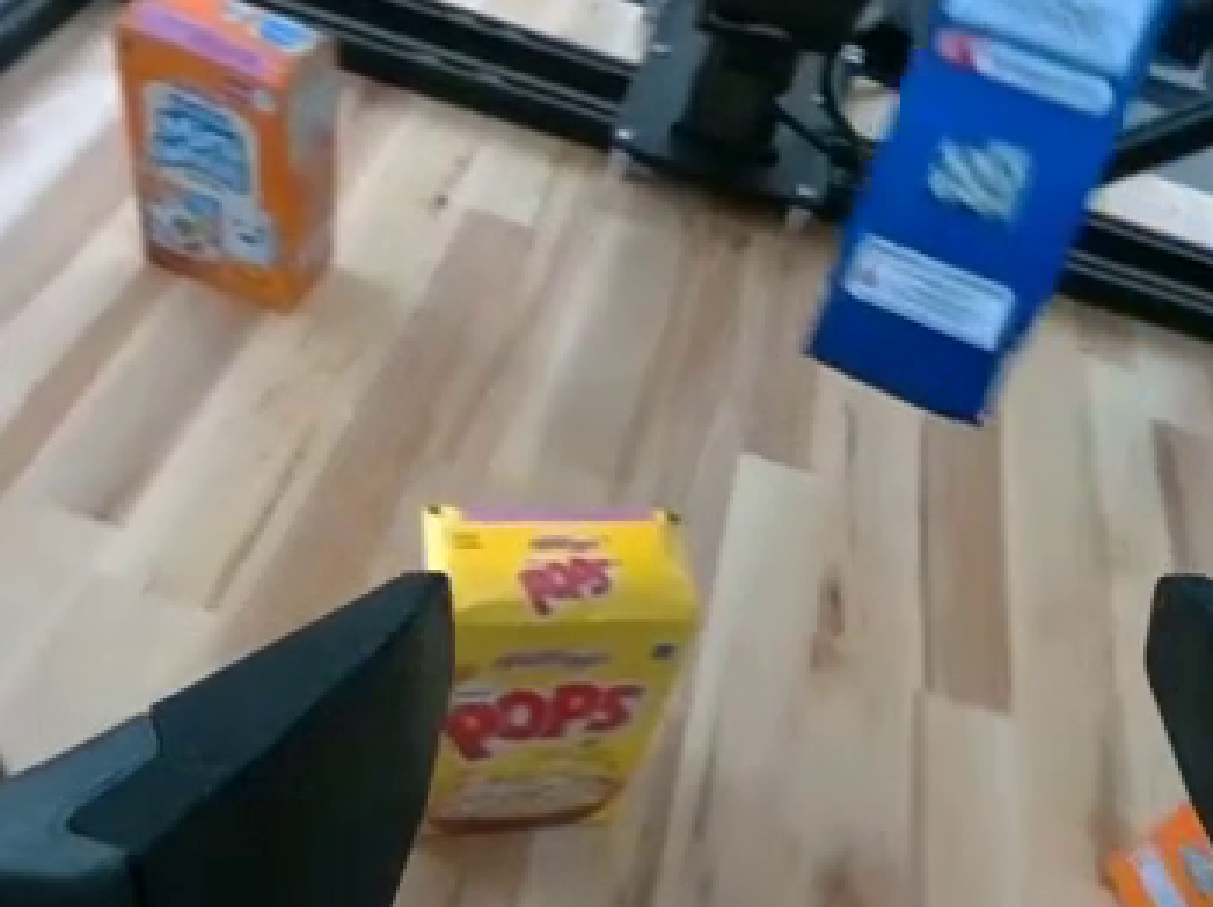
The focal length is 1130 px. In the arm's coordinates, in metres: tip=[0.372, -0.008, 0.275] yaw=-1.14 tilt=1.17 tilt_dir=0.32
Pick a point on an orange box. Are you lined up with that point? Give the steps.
Orange box: pixel (224, 64)
Where the gripper would land if lowered straight down: below the image
Offset right in the image ≈ -0.166 m
Offset up in the image ≈ 0.338 m
Image right, in the arm's axes = (cos(yaw), sin(yaw)) = (cos(-1.14), sin(-1.14)) = (0.418, -0.909)
Image up, in the arm's axes = (-sin(yaw), cos(yaw)) = (0.909, 0.418)
Move = offset right × image right + offset up × image up = -0.166 × (0.418, -0.909) + 0.338 × (0.909, 0.418) = (0.238, 0.292) m
Goal = tip + move = (0.372, -0.008) + (0.238, 0.292) = (0.610, 0.284) m
Length of the move = √(0.238² + 0.292²) = 0.377 m
Lined up (within 0.02 m)? 0.377 ≥ 0.02, so no
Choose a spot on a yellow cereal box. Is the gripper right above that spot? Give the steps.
Yellow cereal box: pixel (571, 585)
Where the gripper would land if lowered straight down: below the image
Offset right in the image ≈ -0.012 m
Offset up in the image ≈ 0.123 m
Image right, in the arm's axes = (cos(yaw), sin(yaw)) = (cos(-1.14), sin(-1.14)) = (0.418, -0.909)
Image up, in the arm's axes = (-sin(yaw), cos(yaw)) = (0.909, 0.418)
Move = offset right × image right + offset up × image up = -0.012 × (0.418, -0.909) + 0.123 × (0.909, 0.418) = (0.107, 0.062) m
Goal = tip + move = (0.372, -0.008) + (0.107, 0.062) = (0.479, 0.054) m
Length of the move = √(0.107² + 0.062²) = 0.124 m
Lined up (within 0.02 m)? 0.124 ≥ 0.02, so no
